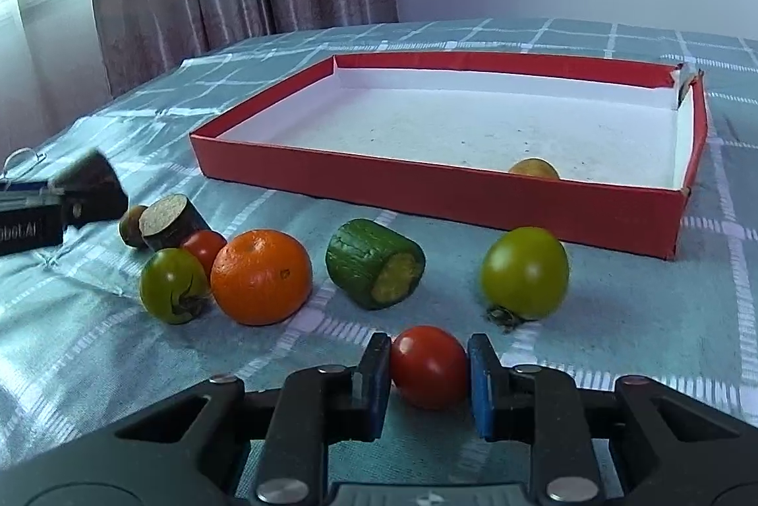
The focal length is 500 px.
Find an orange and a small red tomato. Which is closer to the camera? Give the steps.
Orange: at (263, 272), depth ~ 19.1 cm
Small red tomato: at (428, 361), depth ~ 12.3 cm
Depths: 12.3 < 19.1
Answer: small red tomato
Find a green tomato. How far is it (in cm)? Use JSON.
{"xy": [175, 289], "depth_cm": 19.6}
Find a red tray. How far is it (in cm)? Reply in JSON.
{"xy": [424, 132], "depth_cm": 34.3}
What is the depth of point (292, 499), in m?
0.055
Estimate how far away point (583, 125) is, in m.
0.327
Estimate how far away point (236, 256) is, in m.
0.195
